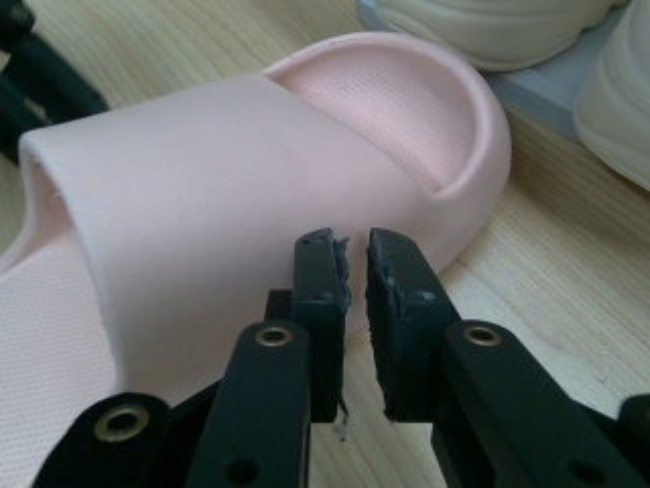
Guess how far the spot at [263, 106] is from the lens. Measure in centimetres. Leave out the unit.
12.3

